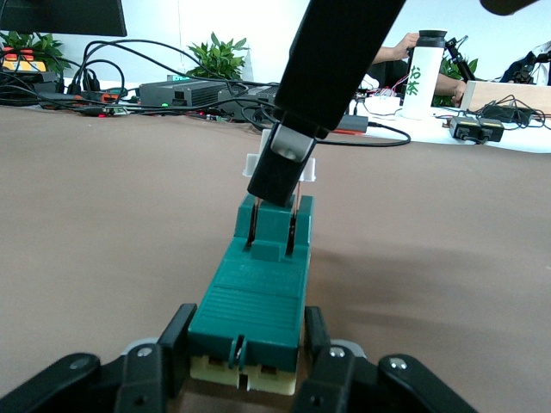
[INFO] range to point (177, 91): 69.3 cm
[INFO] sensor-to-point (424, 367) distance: 10.6 cm
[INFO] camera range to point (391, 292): 20.3 cm
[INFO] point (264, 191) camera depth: 17.9 cm
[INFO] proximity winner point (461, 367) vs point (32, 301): point (461, 367)
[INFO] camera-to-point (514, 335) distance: 17.6 cm
